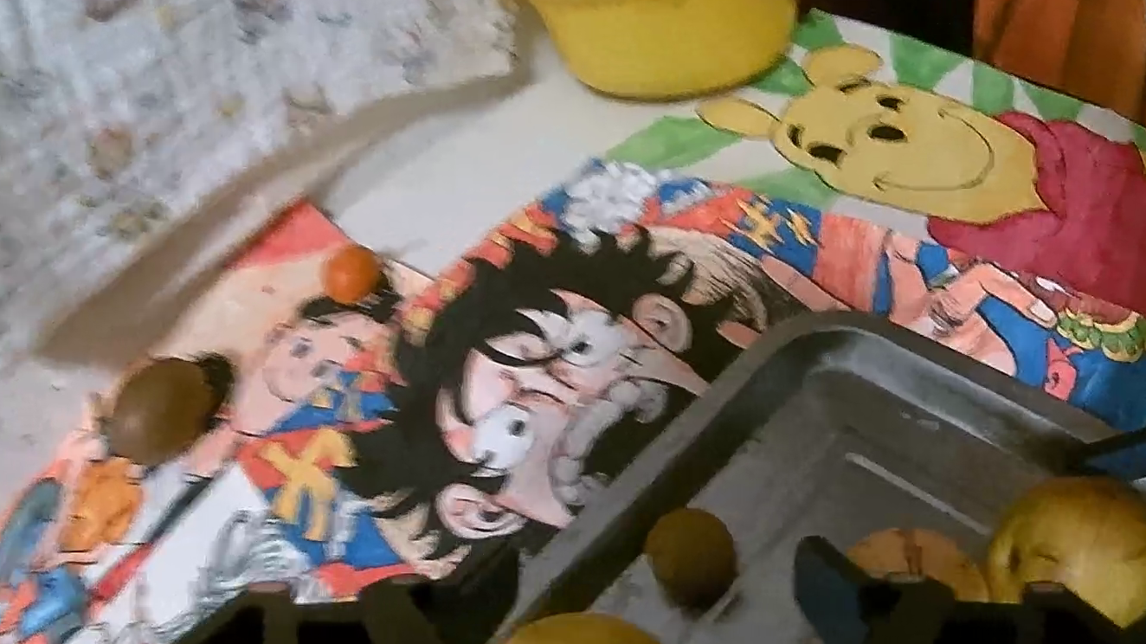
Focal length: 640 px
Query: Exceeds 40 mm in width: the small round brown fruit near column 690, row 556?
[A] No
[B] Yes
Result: A
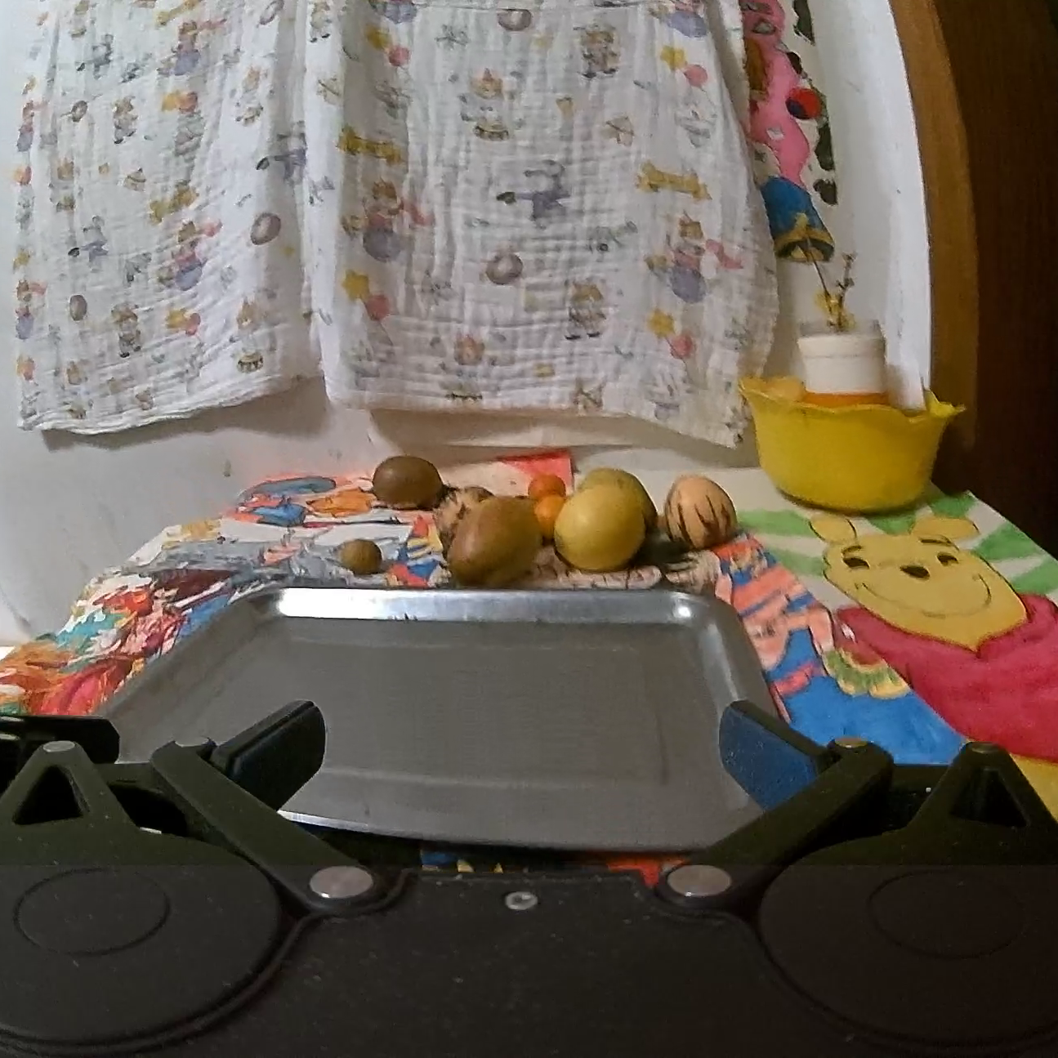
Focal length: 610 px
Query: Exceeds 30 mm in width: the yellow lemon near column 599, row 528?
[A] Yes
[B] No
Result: A
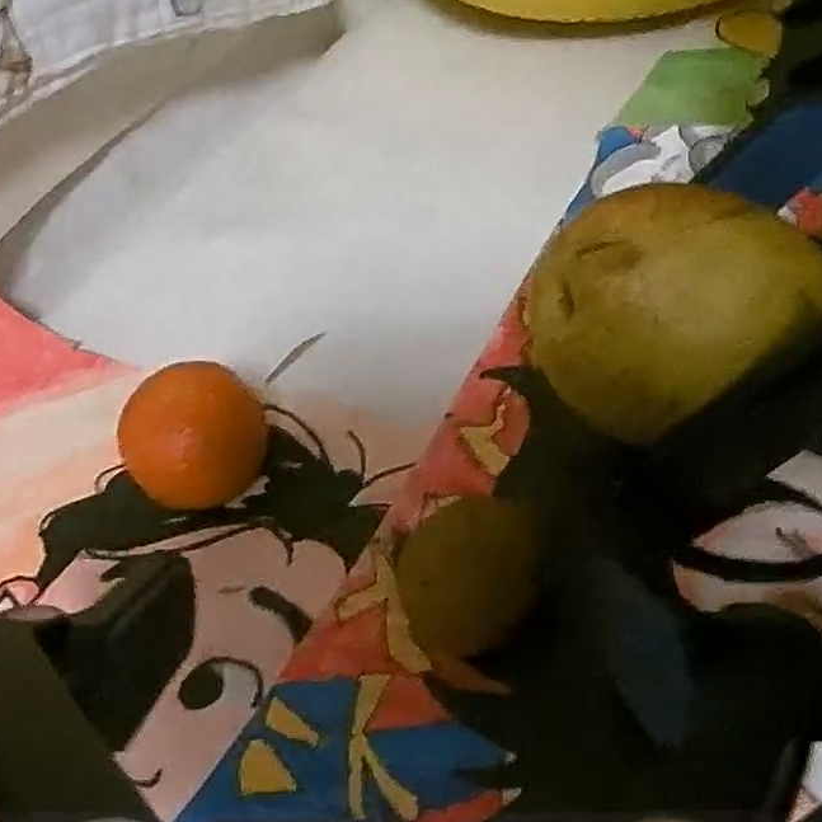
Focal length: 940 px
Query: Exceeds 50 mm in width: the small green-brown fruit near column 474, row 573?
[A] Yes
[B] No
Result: B
